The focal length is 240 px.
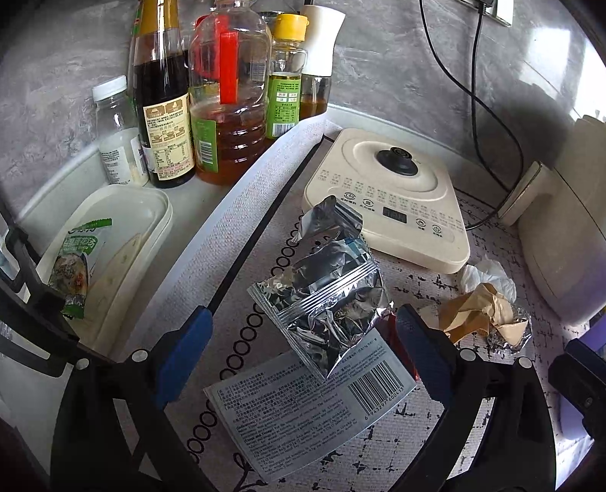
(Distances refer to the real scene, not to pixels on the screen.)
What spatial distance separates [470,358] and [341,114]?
361 mm

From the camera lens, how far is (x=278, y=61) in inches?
7.90

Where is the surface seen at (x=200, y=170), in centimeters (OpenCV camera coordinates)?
(-11.3, -8.2, 23.2)

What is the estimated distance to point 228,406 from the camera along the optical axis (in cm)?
9.5

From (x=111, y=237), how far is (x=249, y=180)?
13.8cm

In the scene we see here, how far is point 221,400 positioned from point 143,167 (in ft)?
0.815

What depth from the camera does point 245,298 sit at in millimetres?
162

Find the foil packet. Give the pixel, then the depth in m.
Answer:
(326,299), 0.122 m

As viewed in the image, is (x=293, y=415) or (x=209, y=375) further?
(x=209, y=375)

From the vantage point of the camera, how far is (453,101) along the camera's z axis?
9.73 inches

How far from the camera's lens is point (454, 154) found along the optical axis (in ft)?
0.967

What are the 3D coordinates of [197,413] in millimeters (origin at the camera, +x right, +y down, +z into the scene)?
(-63, 101, 104)

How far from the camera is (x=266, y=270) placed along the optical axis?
7.05 inches

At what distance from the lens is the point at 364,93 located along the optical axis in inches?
11.62

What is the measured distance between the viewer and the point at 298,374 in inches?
4.42

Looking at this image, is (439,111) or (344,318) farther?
(439,111)

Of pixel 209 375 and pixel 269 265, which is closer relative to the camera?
pixel 209 375

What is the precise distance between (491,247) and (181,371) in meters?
0.339
